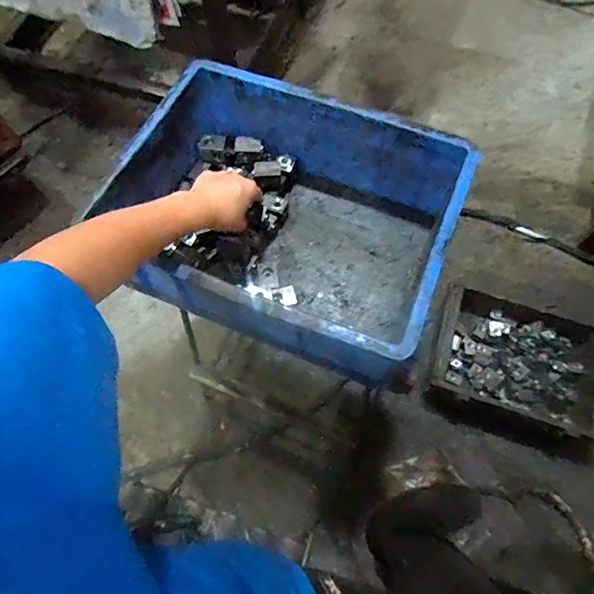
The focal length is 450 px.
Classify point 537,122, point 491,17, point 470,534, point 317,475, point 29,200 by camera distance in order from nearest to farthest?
point 470,534 → point 317,475 → point 29,200 → point 537,122 → point 491,17

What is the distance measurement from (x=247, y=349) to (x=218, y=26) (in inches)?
41.39

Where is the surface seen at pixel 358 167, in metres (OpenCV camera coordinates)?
(0.090, -0.191, 0.660)

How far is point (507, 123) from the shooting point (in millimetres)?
1638

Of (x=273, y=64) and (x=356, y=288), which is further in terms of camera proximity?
(x=273, y=64)

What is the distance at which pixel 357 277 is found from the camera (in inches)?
24.84

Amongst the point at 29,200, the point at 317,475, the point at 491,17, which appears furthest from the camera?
the point at 491,17

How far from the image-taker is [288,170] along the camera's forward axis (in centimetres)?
66.8

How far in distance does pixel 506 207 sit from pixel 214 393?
1.135 metres

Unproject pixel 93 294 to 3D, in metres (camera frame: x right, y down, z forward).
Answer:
(-0.184, -0.002, 0.406)

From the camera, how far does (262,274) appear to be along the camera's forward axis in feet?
1.998

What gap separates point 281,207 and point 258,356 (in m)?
0.686

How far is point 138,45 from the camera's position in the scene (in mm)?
1378

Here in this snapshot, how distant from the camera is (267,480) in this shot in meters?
1.179

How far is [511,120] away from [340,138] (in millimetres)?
1303

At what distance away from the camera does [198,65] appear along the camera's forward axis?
1.970 ft

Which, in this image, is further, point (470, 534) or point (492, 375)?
point (492, 375)

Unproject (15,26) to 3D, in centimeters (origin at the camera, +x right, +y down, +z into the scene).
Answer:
(-100.7, -96.5, 159.9)

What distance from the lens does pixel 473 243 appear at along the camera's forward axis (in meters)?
1.497

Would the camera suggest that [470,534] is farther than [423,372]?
No

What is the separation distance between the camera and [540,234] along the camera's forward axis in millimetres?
1442

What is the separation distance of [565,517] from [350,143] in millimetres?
1052

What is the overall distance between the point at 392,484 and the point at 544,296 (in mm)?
799
